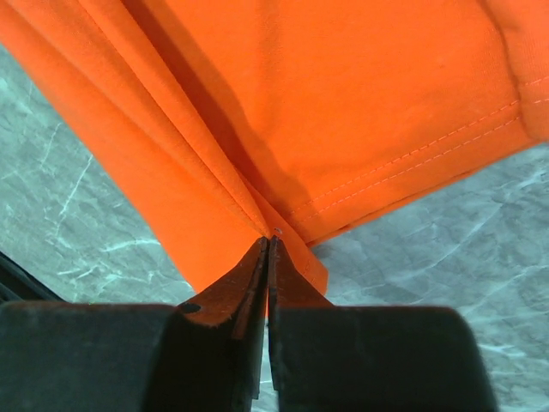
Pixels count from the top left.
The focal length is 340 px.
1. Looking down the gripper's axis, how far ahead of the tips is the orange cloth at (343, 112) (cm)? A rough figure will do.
3cm more.
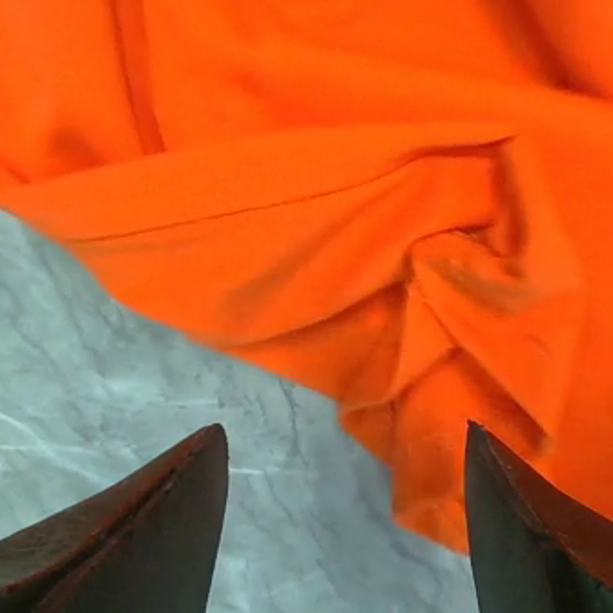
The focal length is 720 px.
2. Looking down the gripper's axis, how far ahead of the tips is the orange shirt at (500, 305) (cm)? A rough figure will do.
3cm more.
